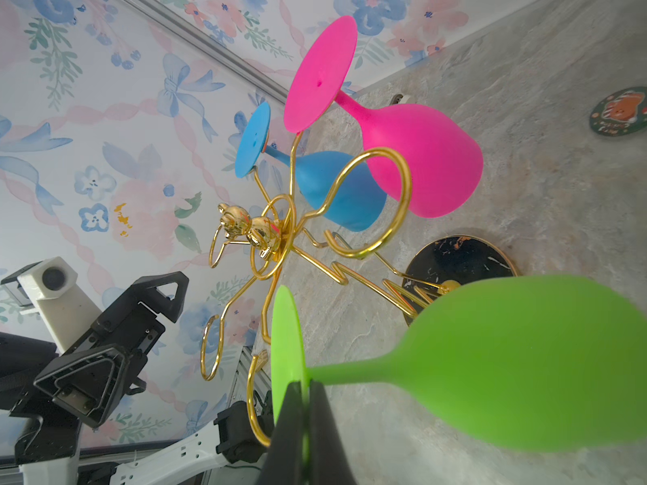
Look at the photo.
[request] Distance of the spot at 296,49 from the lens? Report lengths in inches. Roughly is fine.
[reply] About 25 inches.
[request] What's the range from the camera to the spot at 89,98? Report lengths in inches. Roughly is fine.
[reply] About 22 inches.
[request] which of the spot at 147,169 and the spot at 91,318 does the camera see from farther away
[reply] The spot at 147,169.
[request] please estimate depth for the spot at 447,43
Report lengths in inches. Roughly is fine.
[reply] About 20 inches.
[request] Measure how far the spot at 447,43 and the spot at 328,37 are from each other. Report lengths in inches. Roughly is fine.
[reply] About 18 inches.
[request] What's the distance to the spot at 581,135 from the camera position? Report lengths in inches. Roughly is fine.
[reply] About 13 inches.
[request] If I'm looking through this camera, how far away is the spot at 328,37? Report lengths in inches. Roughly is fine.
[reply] About 7 inches.
